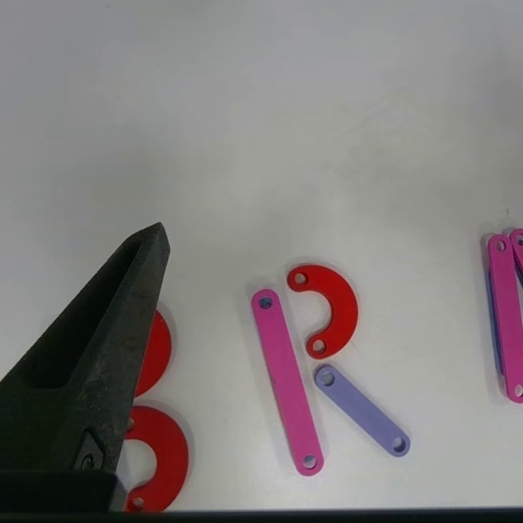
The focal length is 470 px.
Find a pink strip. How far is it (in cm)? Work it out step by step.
Pixel: (266, 302)
Endpoints: (262, 290), (311, 474)
Size in the image = sqrt((311 - 262)^2 + (474 - 290)^2) = 190 px
Physical size: about 13.1 cm
Depth = focal length * physical size / size in the image = 470 * 13.1 / 190 = 32.4 cm
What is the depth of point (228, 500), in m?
0.314
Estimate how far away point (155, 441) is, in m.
0.306
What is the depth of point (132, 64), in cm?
34.7
